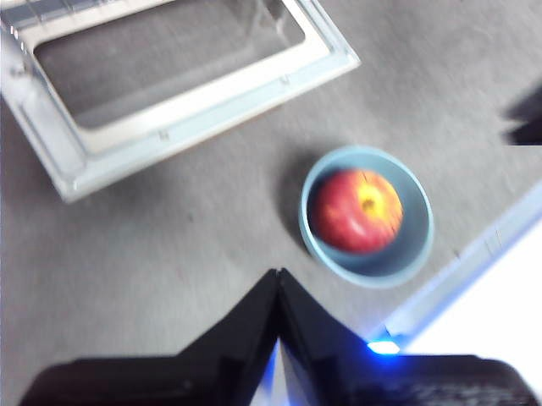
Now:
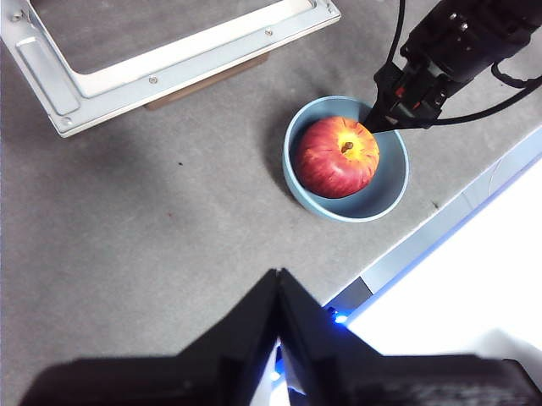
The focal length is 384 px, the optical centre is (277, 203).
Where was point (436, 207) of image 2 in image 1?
[456, 255]
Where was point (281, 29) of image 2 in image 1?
[298, 77]
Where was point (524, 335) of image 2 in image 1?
out of view
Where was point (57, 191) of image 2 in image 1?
[60, 253]
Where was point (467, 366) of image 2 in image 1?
on the gripper
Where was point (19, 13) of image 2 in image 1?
[21, 67]
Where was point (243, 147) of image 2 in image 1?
[256, 198]
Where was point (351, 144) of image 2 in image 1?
[372, 202]
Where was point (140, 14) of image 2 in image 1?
[148, 60]
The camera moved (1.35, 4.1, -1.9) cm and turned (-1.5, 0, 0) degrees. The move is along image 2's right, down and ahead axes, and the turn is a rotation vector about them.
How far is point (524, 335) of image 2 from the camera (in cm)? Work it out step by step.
Match in image 1: out of view, so can't triangulate
Depth ≈ 41.4 cm
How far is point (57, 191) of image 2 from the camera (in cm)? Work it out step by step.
Match in image 1: (60, 253)
Lens distortion: small
Corrected for the turn = (60, 253) rotated by (1.5, 0, 0) degrees = (61, 243)
Parallax in y = 243 - 191 = 52 px
Pixels from centre = 243 - 203 = 40 px
Depth = (focal length × move down - pixels from centre × move ahead) / parallax = (384 × 4.1 - 40 × (-1.9)) / 52 = (1574.4 - (-76)) / 52 = 1650.4 / 52 = 31.7 cm
